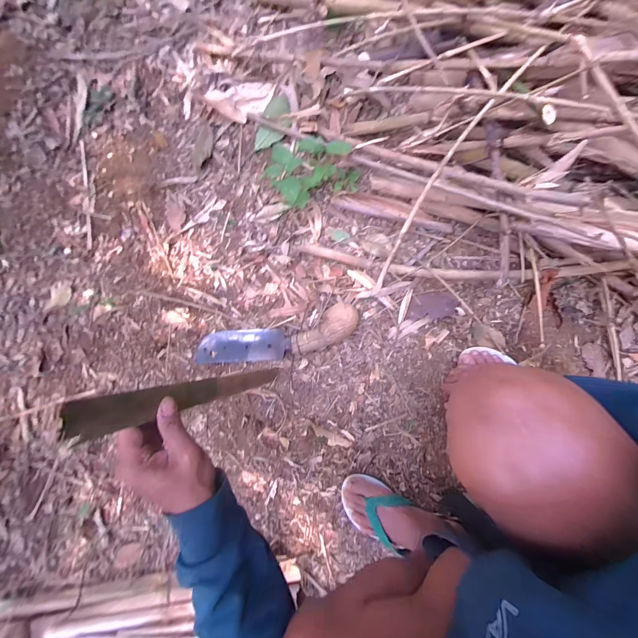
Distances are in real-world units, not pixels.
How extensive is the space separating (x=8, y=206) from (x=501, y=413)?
1.144 m

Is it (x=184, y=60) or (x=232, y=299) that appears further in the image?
(x=184, y=60)

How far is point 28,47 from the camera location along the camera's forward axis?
829mm

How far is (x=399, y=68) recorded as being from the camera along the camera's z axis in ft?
2.008

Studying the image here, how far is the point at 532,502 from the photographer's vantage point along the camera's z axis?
0.684 ft

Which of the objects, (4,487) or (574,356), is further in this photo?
(4,487)

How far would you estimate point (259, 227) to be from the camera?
72.6cm

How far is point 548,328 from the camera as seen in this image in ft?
2.005

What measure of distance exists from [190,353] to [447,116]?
742 millimetres

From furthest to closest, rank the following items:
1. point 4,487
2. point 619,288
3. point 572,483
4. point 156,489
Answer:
point 4,487 > point 619,288 > point 156,489 > point 572,483

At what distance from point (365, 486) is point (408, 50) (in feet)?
3.094

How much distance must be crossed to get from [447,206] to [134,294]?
0.762 metres

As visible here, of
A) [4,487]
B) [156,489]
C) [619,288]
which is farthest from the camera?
[4,487]

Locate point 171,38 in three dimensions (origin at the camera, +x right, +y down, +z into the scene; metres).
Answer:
(-0.395, -0.751, 0.810)

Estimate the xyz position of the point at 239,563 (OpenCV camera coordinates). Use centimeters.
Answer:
(-7.9, 24.4, 30.2)

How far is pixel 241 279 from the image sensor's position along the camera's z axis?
719 millimetres

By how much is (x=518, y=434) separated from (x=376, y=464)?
1.547 ft

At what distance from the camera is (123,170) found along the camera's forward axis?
30.30 inches

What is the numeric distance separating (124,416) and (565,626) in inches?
14.03

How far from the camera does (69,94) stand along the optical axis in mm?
812

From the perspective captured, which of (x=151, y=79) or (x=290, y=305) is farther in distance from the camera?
(x=151, y=79)

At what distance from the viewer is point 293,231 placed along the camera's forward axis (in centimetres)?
71.9

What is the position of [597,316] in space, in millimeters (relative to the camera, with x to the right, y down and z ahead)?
(555, -5, 603)
